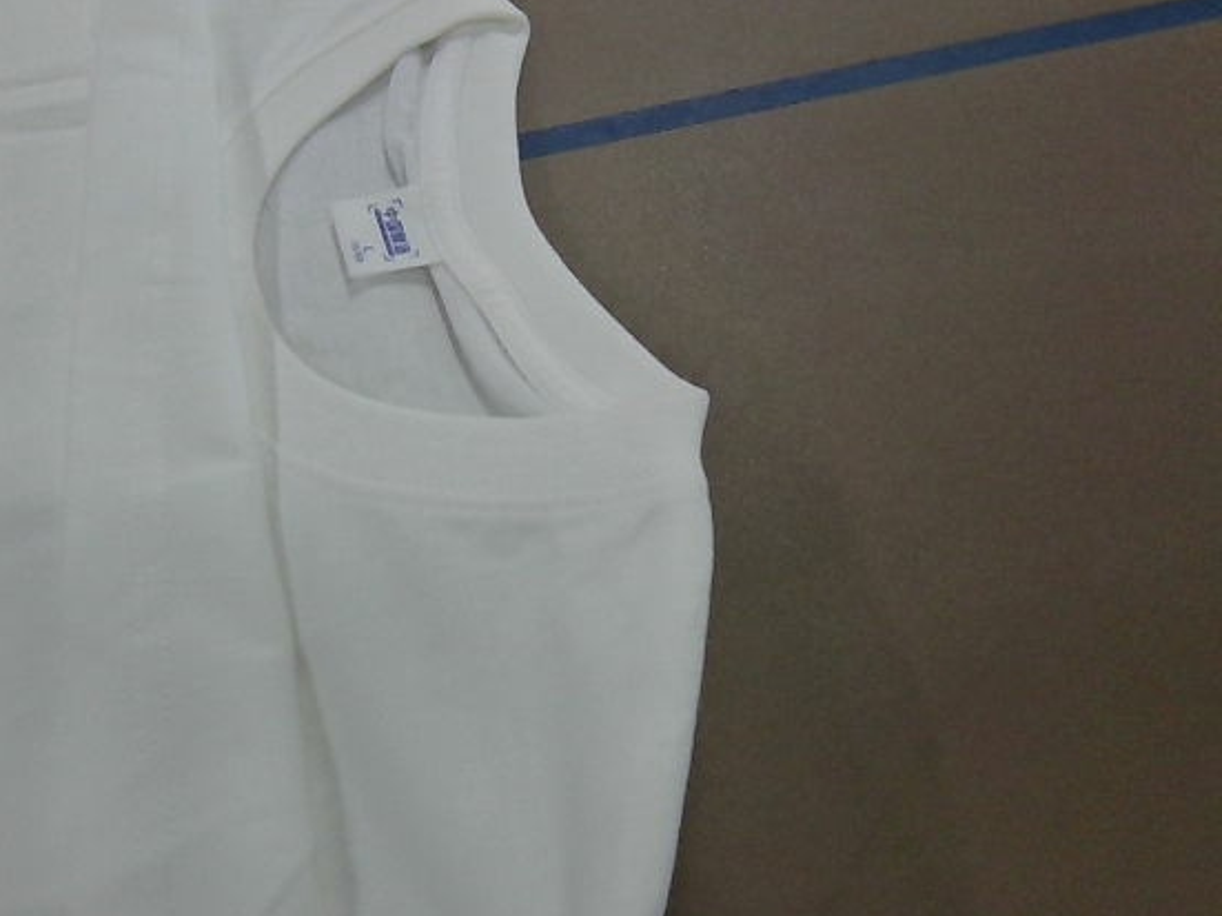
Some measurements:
### Can you estimate how wide the small neck label actually is? Use centimeters. Return JSON.
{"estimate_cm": 2.4}

### Distance of the small neck label from the lens? Use centimeters. Return JSON.
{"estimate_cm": 28.1}

